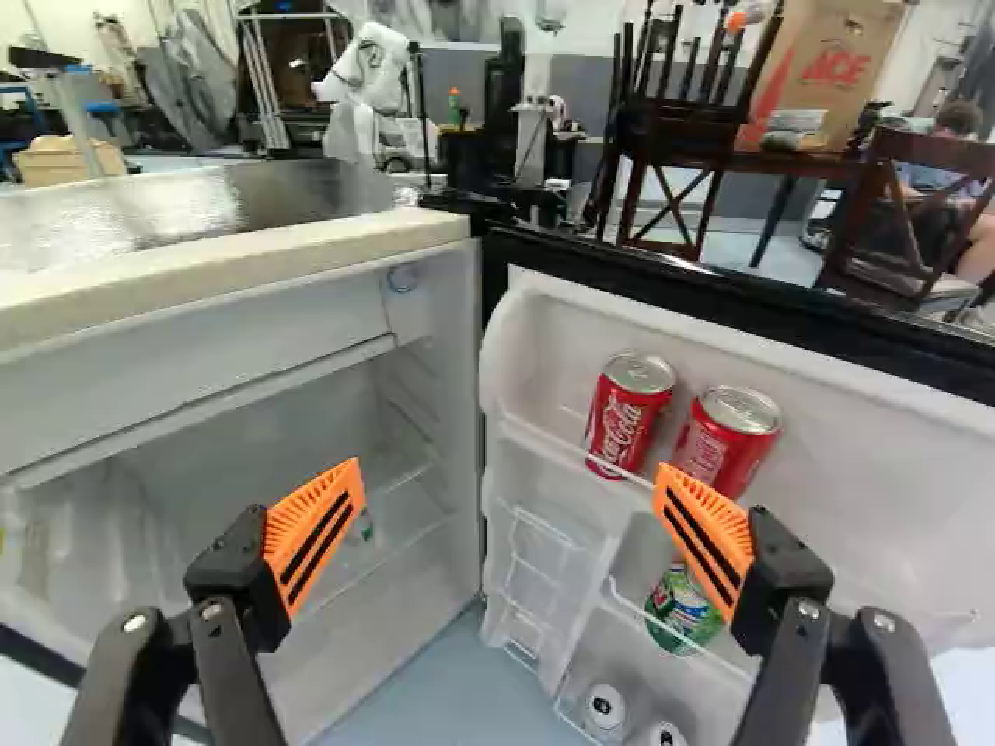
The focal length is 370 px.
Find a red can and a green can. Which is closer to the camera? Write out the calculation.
Red can: at (633, 392), depth ≈ 26.6 cm
Green can: at (678, 602), depth ≈ 34.6 cm
Comparison: 26.6 < 34.6
Closer: red can
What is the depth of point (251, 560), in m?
0.111
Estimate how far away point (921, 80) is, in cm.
571.2
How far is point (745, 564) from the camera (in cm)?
11.6
